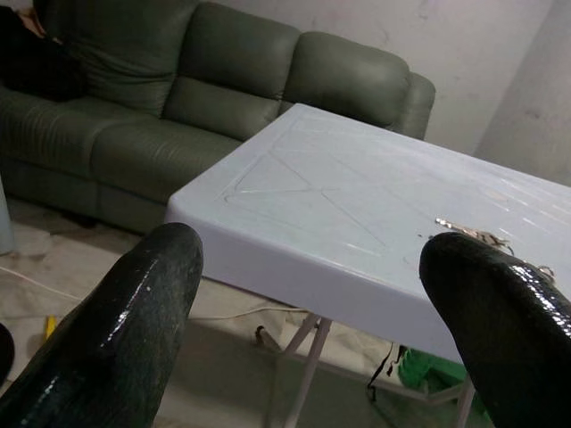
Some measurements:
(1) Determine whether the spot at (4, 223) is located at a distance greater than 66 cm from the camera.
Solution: yes
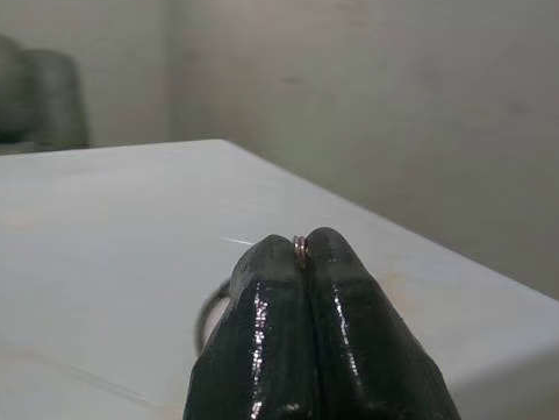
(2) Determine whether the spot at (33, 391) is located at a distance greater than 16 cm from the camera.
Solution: yes
